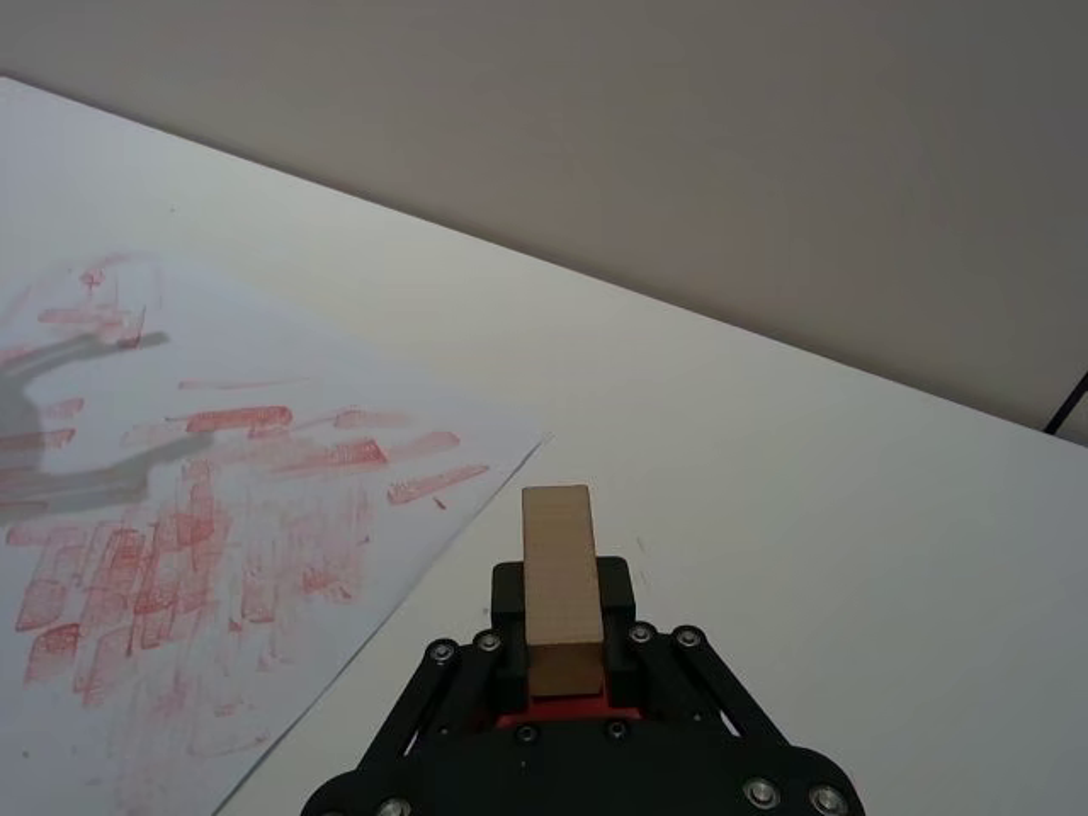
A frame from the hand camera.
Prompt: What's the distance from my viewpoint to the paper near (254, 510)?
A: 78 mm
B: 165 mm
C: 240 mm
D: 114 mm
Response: C

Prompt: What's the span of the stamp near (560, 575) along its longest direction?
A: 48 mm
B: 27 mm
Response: A

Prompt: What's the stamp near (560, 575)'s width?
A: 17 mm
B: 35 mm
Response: A

